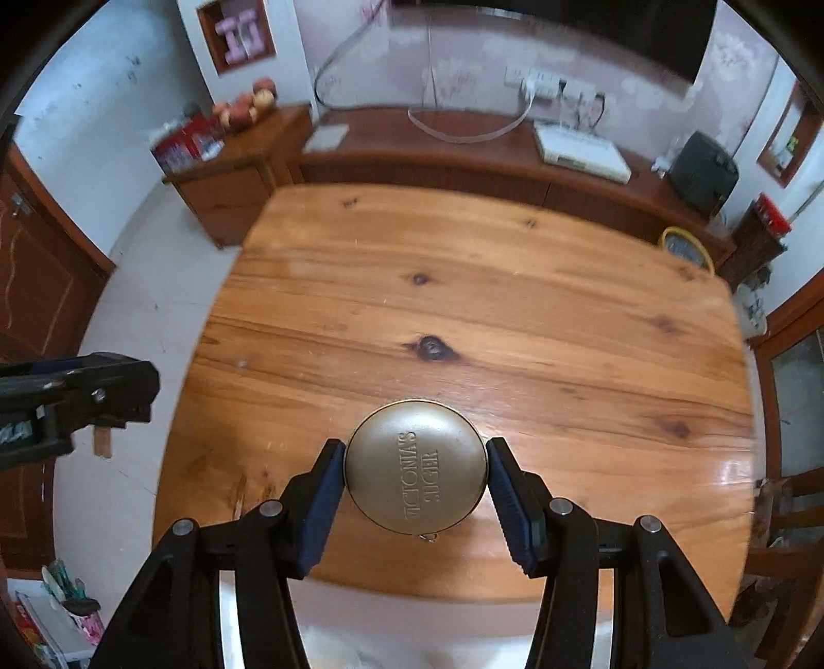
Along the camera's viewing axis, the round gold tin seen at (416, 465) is 9 centimeters out.
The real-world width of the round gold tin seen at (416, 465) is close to 4 centimeters.
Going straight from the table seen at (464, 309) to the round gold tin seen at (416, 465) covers 20 centimeters.
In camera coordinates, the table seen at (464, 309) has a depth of 26 centimeters.
